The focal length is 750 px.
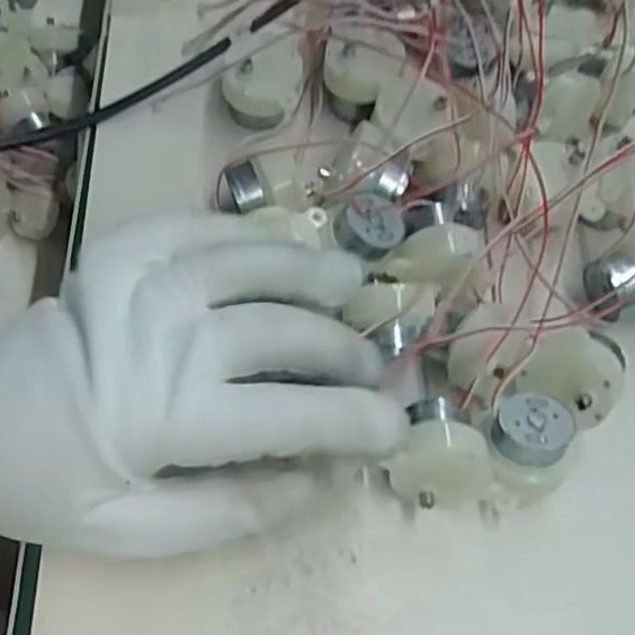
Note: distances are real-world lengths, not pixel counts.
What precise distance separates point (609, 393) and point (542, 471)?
0.04m

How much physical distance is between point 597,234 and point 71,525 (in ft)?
0.81

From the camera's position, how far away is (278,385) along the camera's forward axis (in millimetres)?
226

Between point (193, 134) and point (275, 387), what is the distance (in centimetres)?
16.1

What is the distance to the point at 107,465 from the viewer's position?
0.21 m

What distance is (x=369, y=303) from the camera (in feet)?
0.88

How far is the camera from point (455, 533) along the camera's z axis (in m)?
0.26

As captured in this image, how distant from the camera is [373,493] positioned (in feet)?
0.87

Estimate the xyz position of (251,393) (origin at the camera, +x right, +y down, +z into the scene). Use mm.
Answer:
(-21, 24, 223)

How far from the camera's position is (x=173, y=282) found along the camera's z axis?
234mm

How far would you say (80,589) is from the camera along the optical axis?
0.23 meters

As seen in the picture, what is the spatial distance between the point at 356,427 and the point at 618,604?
0.12 metres

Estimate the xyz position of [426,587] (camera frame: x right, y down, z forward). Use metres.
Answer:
(0.035, 0.092, 0.254)

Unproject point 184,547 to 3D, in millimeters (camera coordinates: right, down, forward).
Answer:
(-42, 72, 224)

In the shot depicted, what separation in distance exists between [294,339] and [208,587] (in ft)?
0.28

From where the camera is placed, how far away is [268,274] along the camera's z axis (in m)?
0.24

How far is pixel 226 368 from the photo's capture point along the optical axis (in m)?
0.22
